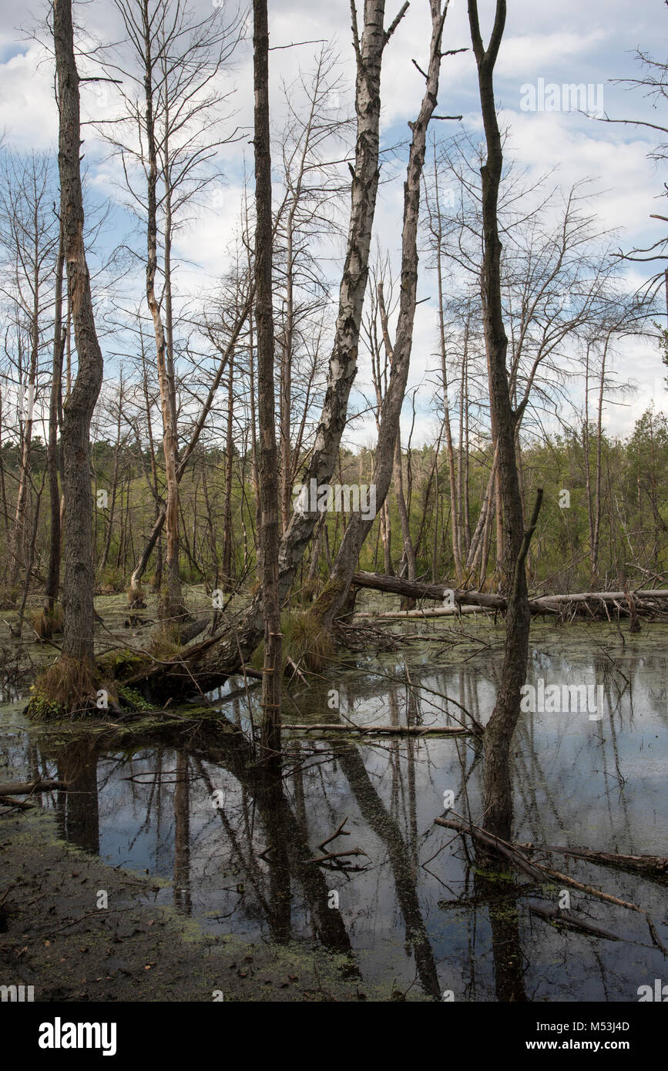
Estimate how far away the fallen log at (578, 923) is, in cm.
291.8
